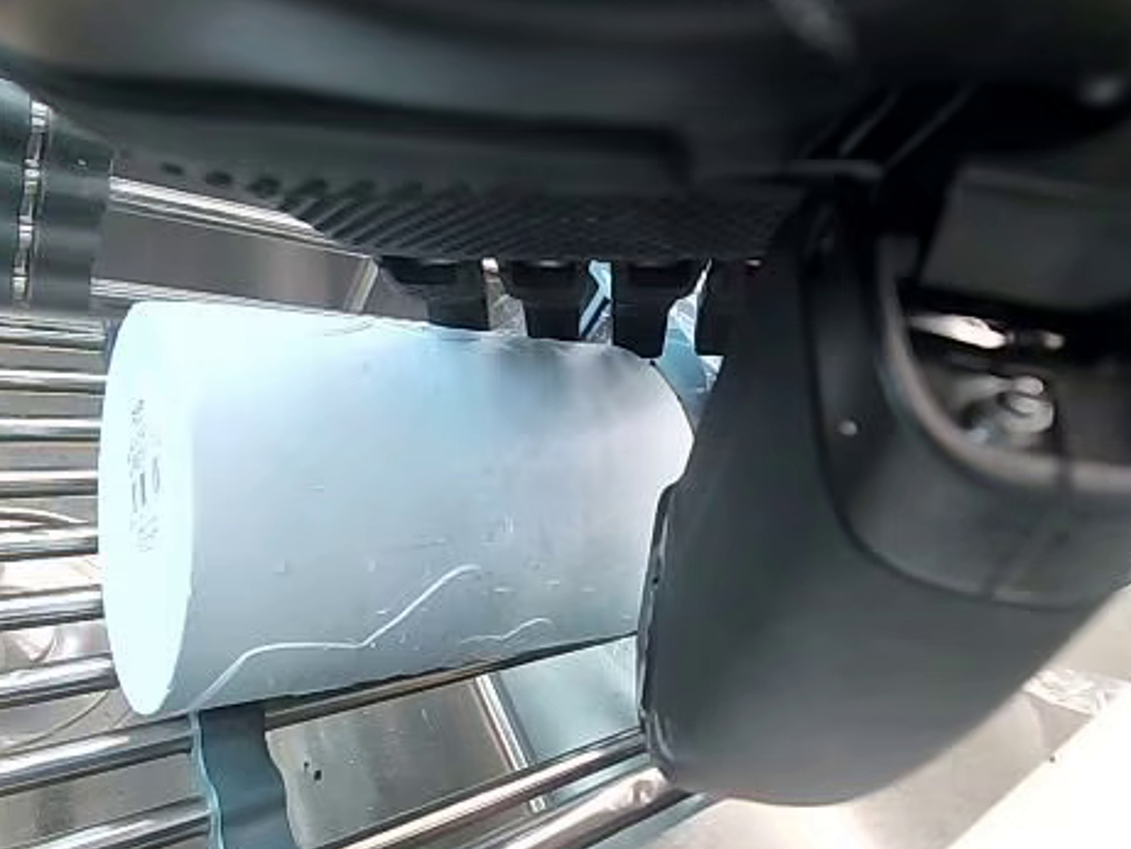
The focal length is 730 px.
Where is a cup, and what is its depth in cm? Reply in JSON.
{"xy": [361, 494], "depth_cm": 9.7}
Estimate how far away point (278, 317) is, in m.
0.107
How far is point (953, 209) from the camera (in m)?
0.049
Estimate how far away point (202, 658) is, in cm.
9.3
